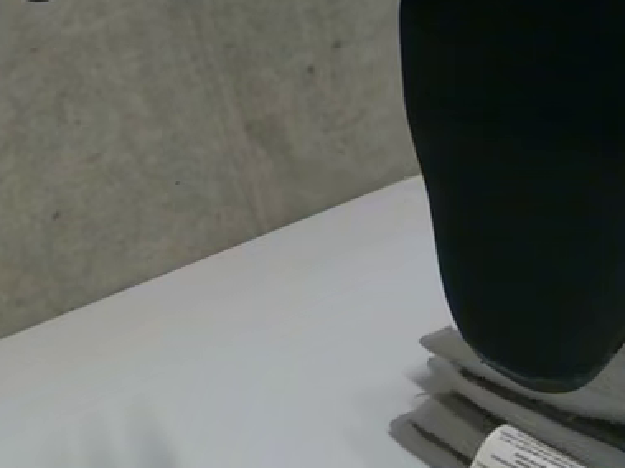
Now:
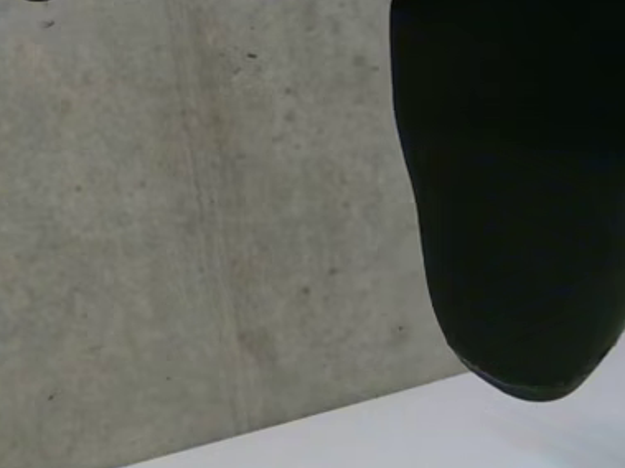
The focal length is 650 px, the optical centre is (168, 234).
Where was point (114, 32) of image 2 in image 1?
out of view
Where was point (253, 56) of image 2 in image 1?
out of view
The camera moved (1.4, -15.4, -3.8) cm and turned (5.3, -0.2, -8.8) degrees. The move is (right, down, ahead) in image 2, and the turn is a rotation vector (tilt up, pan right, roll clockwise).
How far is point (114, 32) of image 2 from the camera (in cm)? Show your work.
In image 1: out of view, so can't triangulate
Depth: about 67.6 cm
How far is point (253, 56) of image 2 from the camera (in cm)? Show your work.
In image 1: out of view, so can't triangulate
Depth: about 71.0 cm
